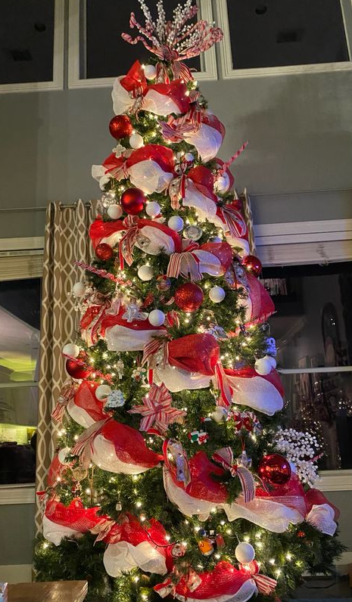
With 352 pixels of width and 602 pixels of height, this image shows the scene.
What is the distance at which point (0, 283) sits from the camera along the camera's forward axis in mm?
2981

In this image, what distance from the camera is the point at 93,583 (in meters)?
1.51

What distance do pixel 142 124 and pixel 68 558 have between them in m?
1.60

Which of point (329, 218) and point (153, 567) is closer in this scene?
point (153, 567)

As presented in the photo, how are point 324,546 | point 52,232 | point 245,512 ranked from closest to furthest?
1. point 245,512
2. point 324,546
3. point 52,232

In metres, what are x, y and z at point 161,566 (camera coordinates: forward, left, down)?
(1.42, 0.04, 0.80)

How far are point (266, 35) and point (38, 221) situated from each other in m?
2.02

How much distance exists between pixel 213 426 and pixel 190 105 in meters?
1.21

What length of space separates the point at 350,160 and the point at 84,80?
181 cm

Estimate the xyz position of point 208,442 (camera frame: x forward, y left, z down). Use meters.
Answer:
(1.50, -0.10, 0.45)

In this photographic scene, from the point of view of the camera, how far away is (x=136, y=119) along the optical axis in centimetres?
190

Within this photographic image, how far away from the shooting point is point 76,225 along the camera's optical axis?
2.79 meters

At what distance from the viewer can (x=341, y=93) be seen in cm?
309

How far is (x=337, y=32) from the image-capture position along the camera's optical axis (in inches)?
129

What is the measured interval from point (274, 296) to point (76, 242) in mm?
1260

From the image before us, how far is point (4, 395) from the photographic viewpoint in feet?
9.25

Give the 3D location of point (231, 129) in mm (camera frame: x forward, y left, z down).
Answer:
(3029, -354, -1099)

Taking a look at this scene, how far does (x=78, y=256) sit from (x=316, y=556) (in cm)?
193

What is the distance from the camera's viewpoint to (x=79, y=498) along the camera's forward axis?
1652 mm

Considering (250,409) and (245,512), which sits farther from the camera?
(250,409)

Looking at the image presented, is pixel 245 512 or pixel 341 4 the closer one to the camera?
pixel 245 512

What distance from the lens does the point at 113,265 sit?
188 cm

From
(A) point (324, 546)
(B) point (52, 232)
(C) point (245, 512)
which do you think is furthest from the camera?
(B) point (52, 232)
